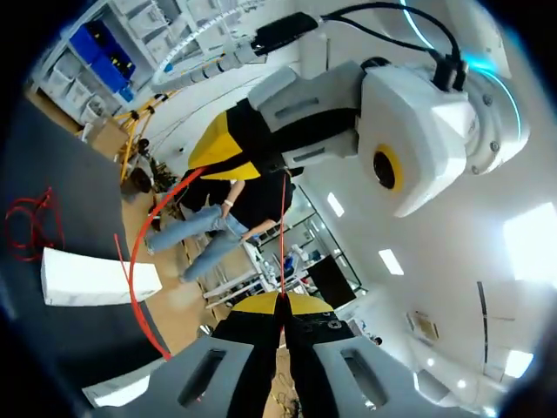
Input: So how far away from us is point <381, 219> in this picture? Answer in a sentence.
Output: It's about 2.8 meters away.
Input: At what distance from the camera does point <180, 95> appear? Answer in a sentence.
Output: I'd say 1.6 meters.
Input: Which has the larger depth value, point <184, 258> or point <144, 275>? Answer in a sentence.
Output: It would be point <184, 258>.
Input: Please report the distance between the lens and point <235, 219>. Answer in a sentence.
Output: It's about 1.4 meters away.
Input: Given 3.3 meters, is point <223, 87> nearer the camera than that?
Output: Yes.
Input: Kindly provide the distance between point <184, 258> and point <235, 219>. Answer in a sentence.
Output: It comes to 1.0 meters.
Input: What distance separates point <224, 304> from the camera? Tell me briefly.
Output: 2.1 meters from the camera.
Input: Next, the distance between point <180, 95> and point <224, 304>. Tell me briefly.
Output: Roughly 2.6 meters.
